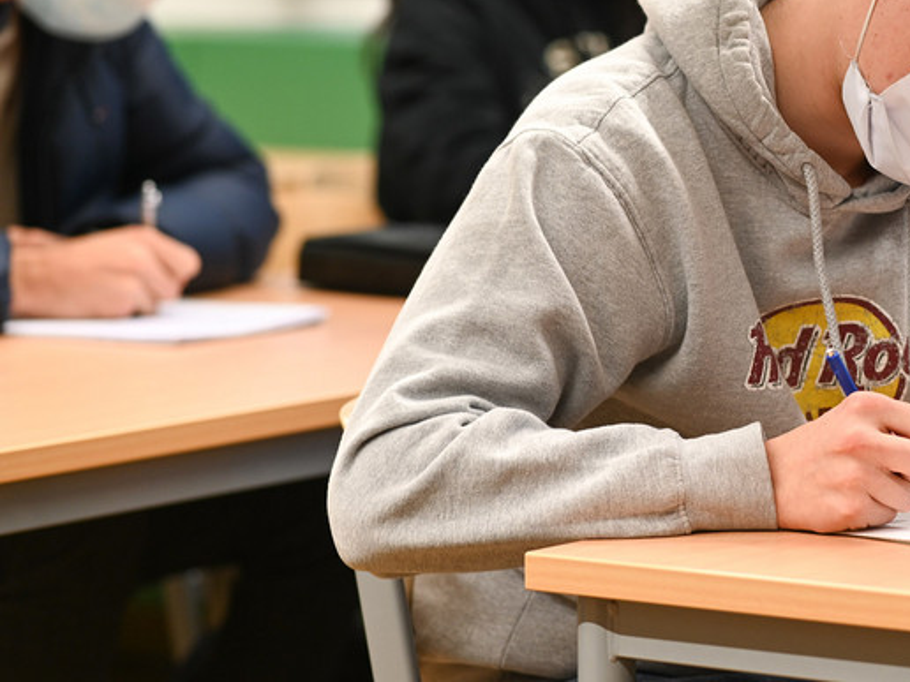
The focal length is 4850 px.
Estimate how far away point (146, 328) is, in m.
3.879
